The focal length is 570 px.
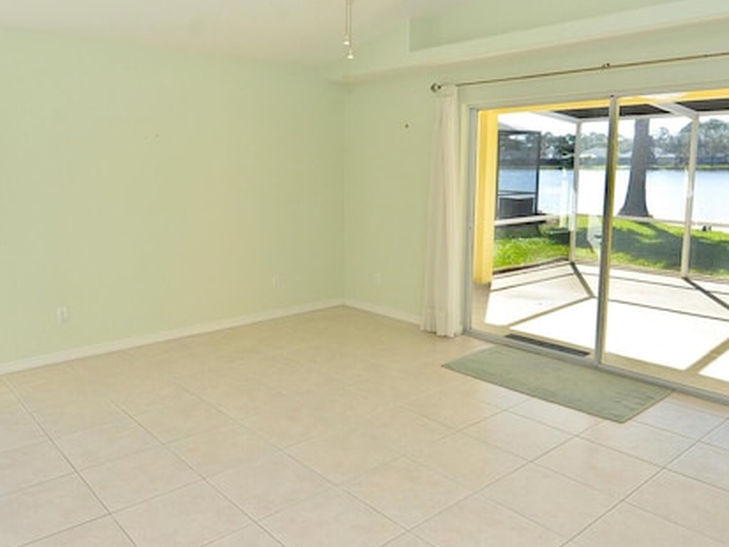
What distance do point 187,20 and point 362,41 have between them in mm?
1782

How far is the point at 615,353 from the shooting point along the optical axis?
4768 millimetres

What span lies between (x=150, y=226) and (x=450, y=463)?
3196 mm

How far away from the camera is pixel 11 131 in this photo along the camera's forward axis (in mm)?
3941

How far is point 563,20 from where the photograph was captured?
430 cm

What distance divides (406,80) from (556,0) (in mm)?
1563

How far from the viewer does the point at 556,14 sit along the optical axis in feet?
14.3

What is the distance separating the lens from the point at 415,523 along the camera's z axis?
8.54 feet

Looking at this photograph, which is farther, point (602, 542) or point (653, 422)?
point (653, 422)

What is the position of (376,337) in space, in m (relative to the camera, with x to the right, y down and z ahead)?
(0.10, 0.59, 5.33)

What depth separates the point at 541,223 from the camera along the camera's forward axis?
5.90 m

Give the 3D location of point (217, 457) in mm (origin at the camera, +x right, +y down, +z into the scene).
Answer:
(-808, 1003, 3093)

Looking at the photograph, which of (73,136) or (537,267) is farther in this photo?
(537,267)

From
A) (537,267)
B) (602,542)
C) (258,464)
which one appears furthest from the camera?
(537,267)

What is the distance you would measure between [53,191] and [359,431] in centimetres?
297

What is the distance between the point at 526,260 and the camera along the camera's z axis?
6476 mm

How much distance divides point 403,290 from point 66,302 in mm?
3170

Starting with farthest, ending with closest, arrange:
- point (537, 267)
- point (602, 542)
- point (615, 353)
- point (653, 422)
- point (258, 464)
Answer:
1. point (537, 267)
2. point (615, 353)
3. point (653, 422)
4. point (258, 464)
5. point (602, 542)

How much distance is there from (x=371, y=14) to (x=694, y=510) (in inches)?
160

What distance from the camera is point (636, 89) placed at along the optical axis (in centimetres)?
411

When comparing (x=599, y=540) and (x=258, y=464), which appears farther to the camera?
(x=258, y=464)

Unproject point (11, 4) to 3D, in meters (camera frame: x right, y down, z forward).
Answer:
(-2.35, -1.79, 3.48)

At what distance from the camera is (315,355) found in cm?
479
